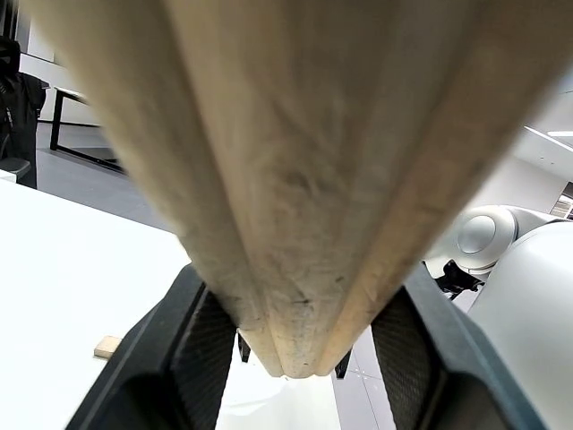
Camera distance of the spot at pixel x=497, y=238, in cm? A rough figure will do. 26
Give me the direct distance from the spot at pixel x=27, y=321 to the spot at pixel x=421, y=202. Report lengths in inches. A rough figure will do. 18
